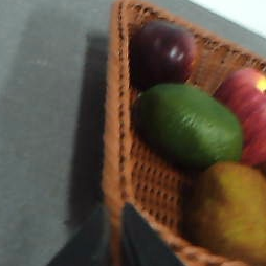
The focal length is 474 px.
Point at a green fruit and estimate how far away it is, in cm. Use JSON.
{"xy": [188, 126], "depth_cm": 32.6}
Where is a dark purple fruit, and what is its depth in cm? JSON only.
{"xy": [162, 53], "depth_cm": 38.8}
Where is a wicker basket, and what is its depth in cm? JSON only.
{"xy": [124, 126], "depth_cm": 27.1}
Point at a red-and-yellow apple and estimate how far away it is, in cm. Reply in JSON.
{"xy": [260, 114], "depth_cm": 35.9}
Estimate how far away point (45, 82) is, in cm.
37.9
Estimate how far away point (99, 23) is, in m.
0.514
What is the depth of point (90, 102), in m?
0.387
